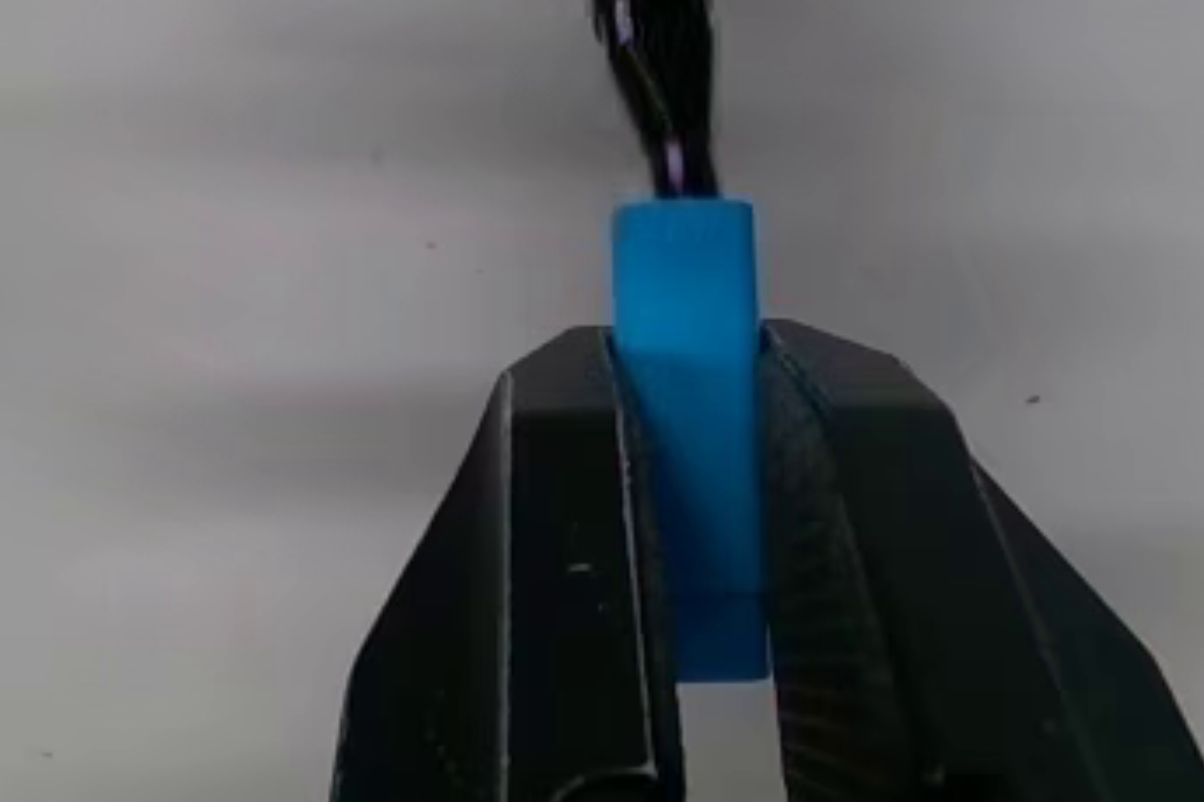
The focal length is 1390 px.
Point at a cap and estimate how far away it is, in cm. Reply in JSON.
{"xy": [684, 379], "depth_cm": 9.3}
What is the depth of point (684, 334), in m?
0.093
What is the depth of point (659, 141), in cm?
10.7
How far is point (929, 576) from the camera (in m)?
0.067
